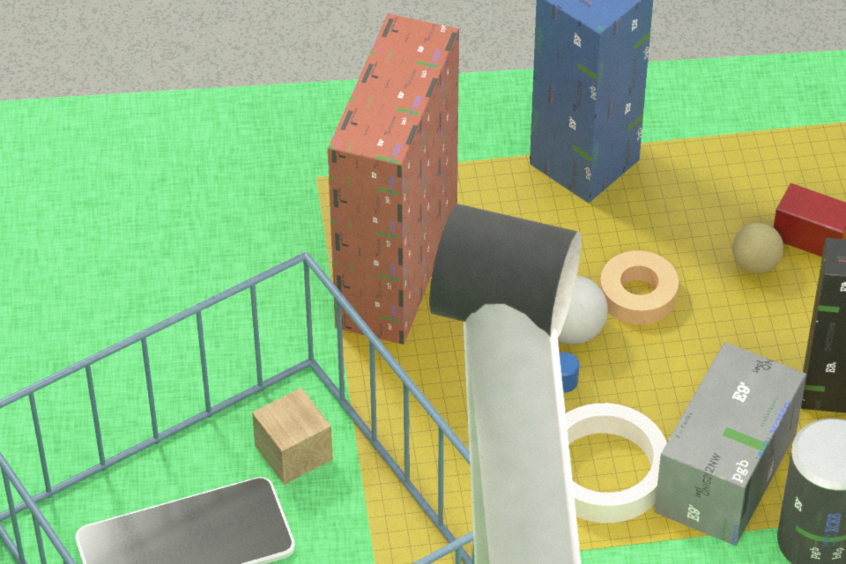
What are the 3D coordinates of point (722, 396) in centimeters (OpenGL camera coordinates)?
(23.3, -8.9, -215.4)

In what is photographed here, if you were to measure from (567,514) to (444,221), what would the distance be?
874 mm

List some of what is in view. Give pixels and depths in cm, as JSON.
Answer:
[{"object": "cube", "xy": [293, 435], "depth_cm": 217.4}]

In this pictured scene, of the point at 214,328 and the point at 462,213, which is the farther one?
the point at 214,328

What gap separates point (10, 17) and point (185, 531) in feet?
4.933

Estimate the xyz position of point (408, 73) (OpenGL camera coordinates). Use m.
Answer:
(-0.011, 0.164, -2.179)

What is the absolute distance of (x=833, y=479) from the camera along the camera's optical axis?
80.77 inches

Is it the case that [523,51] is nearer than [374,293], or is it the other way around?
[374,293]

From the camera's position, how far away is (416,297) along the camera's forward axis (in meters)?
2.293

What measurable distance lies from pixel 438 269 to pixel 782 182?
960 mm

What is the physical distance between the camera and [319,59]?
11.406 feet

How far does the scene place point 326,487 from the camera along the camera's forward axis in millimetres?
2198

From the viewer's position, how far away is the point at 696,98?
2.468 metres

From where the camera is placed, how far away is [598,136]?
2.329 metres

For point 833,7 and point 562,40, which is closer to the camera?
point 562,40

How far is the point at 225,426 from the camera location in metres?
2.237

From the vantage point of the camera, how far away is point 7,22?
3.520 m

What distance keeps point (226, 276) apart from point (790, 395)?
49.8 cm
